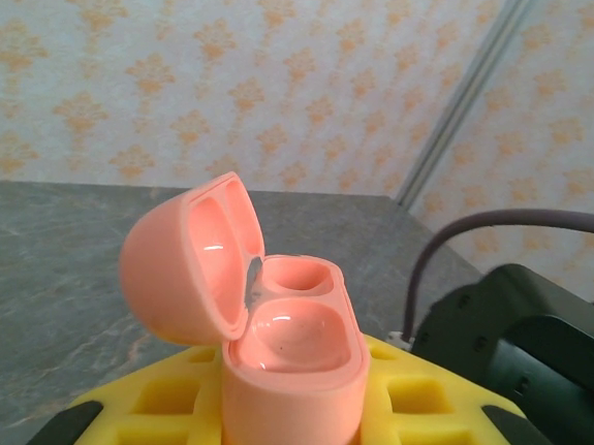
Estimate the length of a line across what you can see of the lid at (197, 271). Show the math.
Real size ≈ 2.4 cm
Opposite edges: (166, 202), (229, 340)
Apparent size = √((229 - 166)² + (340 - 202)²) = 152 px
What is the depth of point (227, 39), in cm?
52.9
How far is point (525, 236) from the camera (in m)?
0.764
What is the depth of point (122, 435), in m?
0.057
